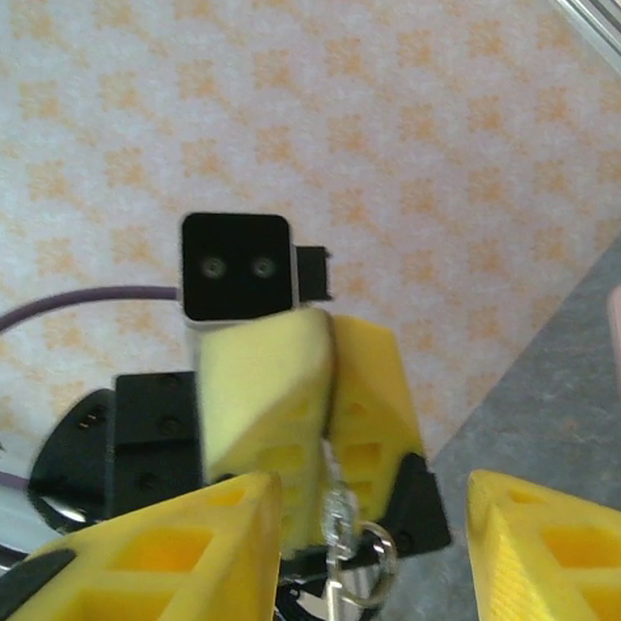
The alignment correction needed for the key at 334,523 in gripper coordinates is 0.9 centimeters to the left and 2.4 centimeters down.
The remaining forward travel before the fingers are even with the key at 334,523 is 1.4 centimeters.
